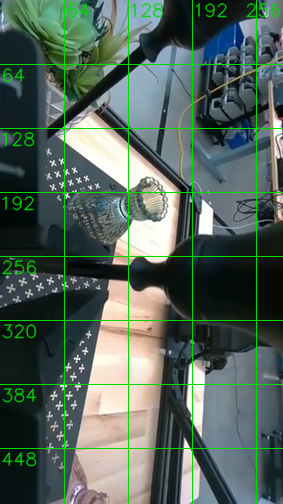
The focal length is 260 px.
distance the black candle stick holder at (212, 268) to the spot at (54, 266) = 0.06 meters
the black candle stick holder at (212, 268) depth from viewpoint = 0.07 meters
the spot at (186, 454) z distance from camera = 0.56 meters
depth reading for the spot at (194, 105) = 2.66 meters
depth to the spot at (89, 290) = 0.10 meters
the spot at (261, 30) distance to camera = 2.46 meters
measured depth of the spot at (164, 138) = 2.18 meters
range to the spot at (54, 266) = 0.10 meters
